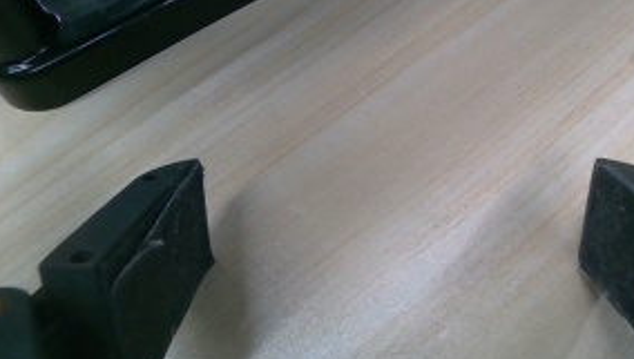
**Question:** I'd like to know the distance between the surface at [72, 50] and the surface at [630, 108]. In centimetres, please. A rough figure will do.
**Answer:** roughly 14 cm

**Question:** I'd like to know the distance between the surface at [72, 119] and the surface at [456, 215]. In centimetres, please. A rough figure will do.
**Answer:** roughly 9 cm

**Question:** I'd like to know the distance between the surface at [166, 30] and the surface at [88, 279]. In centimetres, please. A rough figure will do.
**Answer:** roughly 8 cm

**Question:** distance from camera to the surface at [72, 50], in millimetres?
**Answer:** roughly 117 mm

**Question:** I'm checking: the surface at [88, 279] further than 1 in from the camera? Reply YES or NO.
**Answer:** YES

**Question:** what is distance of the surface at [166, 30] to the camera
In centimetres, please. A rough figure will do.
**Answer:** roughly 13 cm

